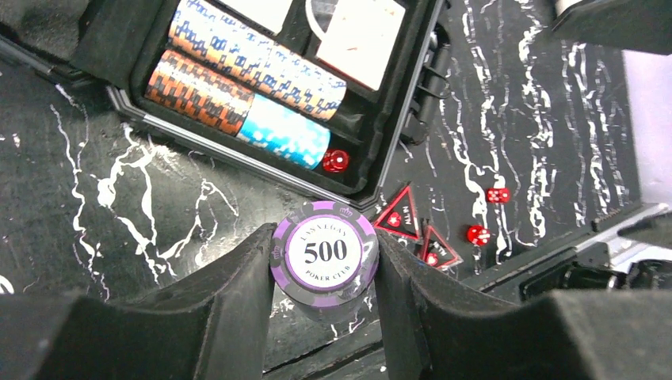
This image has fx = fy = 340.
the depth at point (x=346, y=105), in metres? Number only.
0.326
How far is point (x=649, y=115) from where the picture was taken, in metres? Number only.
0.580
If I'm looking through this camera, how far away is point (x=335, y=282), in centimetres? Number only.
11.7
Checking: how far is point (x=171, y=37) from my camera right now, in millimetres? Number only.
239
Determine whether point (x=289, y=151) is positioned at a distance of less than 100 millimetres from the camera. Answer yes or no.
No.
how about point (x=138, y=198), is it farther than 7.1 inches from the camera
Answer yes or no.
Yes.
